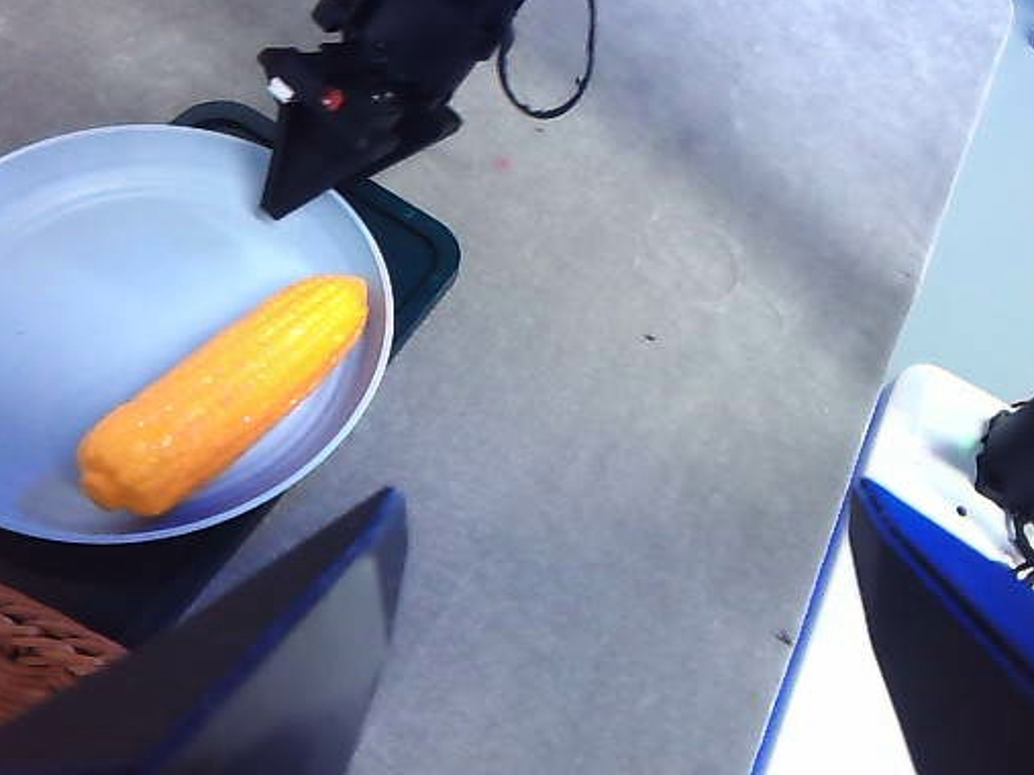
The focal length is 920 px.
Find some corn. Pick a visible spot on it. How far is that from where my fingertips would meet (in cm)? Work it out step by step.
Where the fingertips would meet: pixel (639, 509), depth ~ 12.3 cm
Corn: pixel (225, 392), depth ~ 37.5 cm
Forward = object depth - fingertip depth = 37.5 - 12.3 = 25.2 cm
Right of the fingertips ~ -16.5 cm
Down from the fingertips ~ 1.3 cm
Straight-line distance = sqrt(forward**2 + right**2 + down**2) = sqrt(25.2**2 + (-16.5)**2 + 1.3**2) = 30.1 cm
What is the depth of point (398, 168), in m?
0.520
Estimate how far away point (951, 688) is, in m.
0.092
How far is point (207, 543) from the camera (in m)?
0.377
